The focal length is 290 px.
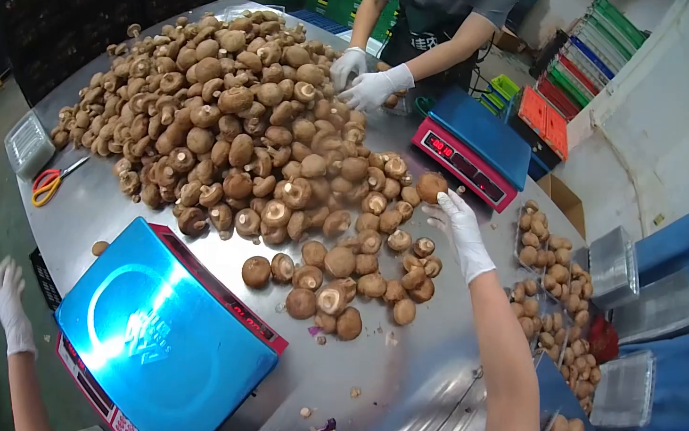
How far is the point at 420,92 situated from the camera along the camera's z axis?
812 mm

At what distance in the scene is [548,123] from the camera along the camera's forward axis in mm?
1343

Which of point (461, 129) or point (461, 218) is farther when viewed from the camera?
point (461, 129)

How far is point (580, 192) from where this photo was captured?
1177mm

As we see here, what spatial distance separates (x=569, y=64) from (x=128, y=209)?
2.695 meters

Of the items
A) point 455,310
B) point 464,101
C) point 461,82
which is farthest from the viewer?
point 461,82

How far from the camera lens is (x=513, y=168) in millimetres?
618

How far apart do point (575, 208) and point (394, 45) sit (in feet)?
4.445

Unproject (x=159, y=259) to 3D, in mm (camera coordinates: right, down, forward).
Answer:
(-253, 55, 334)

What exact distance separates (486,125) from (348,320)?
1.896 ft

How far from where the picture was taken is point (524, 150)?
26.23 inches

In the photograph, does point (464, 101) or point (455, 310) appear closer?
point (455, 310)

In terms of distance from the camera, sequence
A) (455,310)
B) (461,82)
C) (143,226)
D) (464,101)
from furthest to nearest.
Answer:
(461,82)
(464,101)
(455,310)
(143,226)

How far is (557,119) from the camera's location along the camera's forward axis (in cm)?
141.6

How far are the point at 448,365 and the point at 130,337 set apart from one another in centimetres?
55.5

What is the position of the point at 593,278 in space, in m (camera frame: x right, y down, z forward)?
(0.818, 0.179, 0.664)

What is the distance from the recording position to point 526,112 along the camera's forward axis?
50.26 inches

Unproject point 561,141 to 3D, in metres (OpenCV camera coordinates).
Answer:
(1.270, -0.469, 1.303)

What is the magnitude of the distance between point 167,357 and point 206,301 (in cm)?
9.3

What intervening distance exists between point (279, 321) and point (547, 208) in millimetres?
831

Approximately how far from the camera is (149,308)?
11.82 inches

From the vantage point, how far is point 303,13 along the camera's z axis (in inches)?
84.93

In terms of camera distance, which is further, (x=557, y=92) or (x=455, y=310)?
(x=557, y=92)
